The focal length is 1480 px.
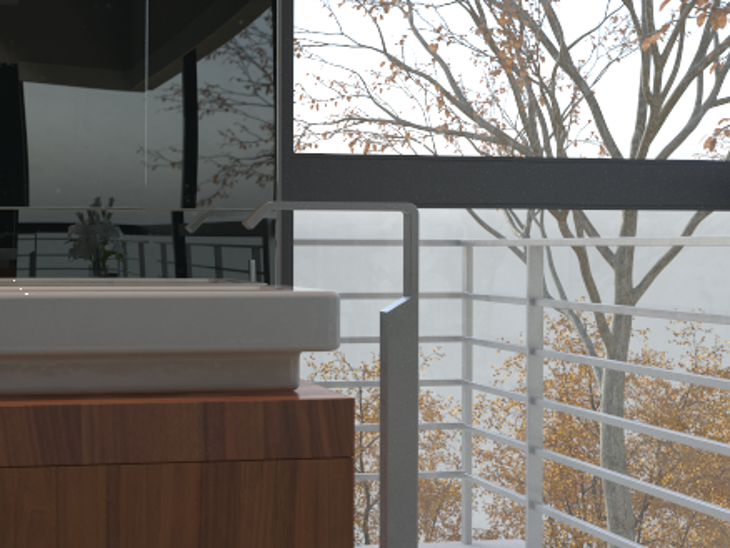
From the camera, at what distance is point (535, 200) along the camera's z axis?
105 inches

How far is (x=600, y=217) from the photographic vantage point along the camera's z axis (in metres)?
5.29

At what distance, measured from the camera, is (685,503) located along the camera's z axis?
309 inches

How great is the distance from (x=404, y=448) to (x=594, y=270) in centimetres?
297

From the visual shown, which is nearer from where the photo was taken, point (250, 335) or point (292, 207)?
point (250, 335)

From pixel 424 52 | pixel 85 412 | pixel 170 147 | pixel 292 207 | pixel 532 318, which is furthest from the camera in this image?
pixel 532 318

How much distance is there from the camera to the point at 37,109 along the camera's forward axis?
2.38 metres

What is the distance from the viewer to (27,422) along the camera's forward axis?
6.40 ft

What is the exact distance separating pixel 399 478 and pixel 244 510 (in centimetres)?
34

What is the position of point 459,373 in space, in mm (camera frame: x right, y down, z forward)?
(323, 346, 5150)

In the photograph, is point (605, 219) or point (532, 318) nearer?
point (605, 219)

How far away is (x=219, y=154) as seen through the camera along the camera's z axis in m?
2.49

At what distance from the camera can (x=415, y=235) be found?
229cm

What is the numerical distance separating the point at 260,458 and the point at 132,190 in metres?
0.60

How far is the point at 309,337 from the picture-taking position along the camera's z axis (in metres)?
2.12

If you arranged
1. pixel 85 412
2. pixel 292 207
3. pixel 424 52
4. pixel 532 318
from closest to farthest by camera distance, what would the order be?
pixel 85 412
pixel 292 207
pixel 424 52
pixel 532 318

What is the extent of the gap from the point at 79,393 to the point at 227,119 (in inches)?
24.5

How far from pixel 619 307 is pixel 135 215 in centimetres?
579

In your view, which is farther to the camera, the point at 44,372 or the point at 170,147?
the point at 170,147

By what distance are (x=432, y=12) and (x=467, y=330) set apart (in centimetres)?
362

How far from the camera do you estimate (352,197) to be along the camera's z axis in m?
2.58

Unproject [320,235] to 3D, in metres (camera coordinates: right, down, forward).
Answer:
(-0.15, -0.13, 5.02)

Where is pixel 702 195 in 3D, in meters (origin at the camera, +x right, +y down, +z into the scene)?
(0.62, -0.14, 2.77)
